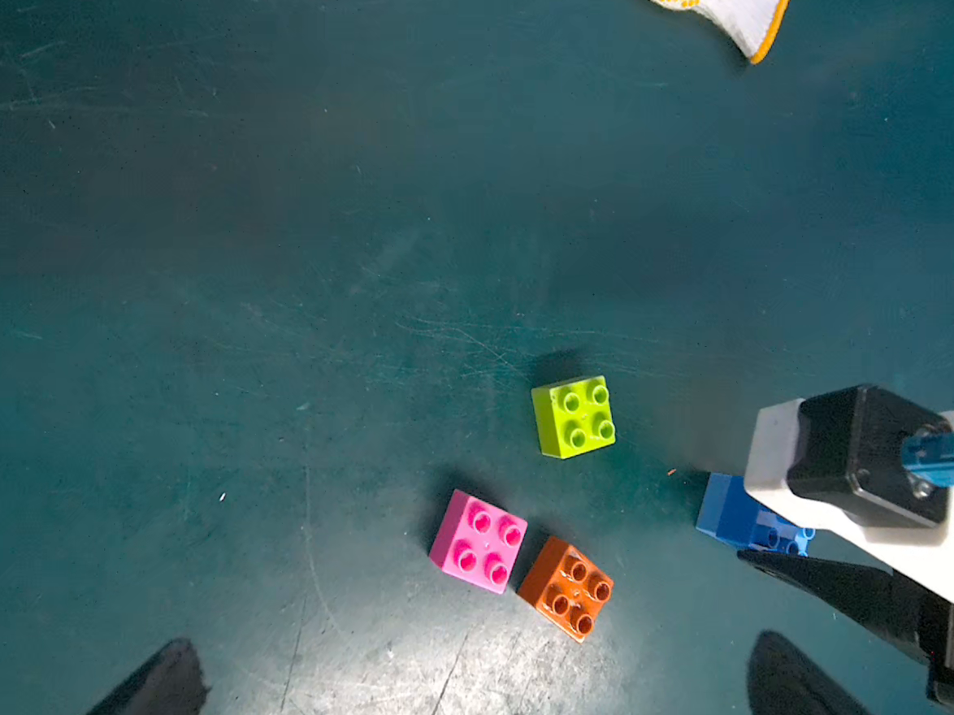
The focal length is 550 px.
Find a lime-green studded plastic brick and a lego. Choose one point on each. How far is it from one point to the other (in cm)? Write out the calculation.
Lime-green studded plastic brick: pixel (574, 404), depth ≈ 25.7 cm
Lego: pixel (476, 546), depth ≈ 23.3 cm
Offset across the image ≈ 7.0 cm
Depth offset = 25.7 - 23.3 = 2.4 cm
Straight-line distance = √(offset across the image² + depth offset²) = √(7.0² + 2.4²) = 7.4 cm
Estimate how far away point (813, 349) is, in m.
0.342
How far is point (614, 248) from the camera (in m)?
0.289
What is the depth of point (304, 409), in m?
0.227
